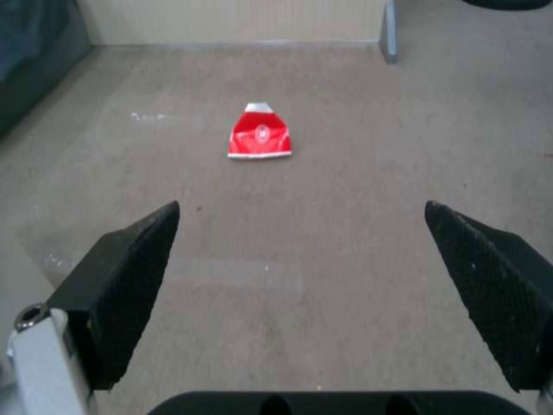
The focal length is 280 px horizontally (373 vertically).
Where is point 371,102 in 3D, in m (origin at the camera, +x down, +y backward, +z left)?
(-0.234, -0.833, -0.275)

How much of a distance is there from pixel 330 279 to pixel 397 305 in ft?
0.377

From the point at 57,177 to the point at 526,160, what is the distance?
1159mm

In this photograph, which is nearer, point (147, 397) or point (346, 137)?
point (147, 397)

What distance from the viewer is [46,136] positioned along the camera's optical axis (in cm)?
84.9

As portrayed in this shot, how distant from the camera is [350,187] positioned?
637mm

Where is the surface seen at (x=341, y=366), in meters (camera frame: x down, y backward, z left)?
(0.179, -0.420, -0.094)

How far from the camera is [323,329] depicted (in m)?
0.454

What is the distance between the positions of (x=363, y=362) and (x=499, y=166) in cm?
51.0

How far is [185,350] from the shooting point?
0.447 m

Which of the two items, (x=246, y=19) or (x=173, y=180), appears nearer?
(x=173, y=180)

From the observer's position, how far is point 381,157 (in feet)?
2.259

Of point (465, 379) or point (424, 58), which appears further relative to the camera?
point (424, 58)

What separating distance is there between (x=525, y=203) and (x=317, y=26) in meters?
0.820

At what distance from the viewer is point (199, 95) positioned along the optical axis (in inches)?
36.45

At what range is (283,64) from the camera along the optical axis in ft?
3.335

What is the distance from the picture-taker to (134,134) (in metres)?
0.818

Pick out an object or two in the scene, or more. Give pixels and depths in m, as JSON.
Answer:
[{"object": "red packet", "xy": [259, 134], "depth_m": 0.729}]
